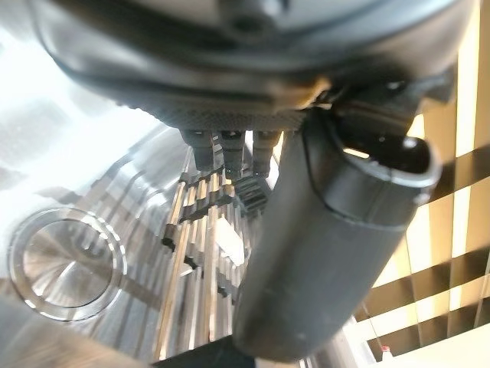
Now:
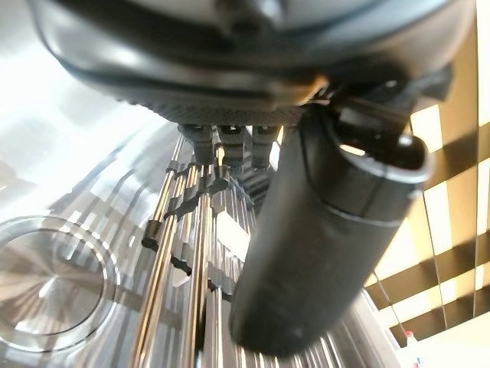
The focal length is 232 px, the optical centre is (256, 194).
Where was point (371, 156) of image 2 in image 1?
on the gripper
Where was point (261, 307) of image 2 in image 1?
on the gripper
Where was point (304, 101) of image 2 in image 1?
on the gripper
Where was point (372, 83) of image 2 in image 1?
on the gripper
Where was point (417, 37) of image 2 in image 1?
on the gripper
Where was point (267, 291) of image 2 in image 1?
on the gripper
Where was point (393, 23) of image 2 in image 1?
on the gripper
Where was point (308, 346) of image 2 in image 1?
on the gripper
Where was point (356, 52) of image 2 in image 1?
on the gripper
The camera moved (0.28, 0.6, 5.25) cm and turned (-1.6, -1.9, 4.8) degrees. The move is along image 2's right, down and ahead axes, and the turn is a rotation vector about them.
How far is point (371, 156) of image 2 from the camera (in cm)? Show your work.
Match in image 1: it moves with the camera, so can't triangulate
Estimated depth: about 5.8 cm
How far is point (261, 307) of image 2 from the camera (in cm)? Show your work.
Match in image 1: it moves with the camera, so can't triangulate
Estimated depth: about 7.5 cm
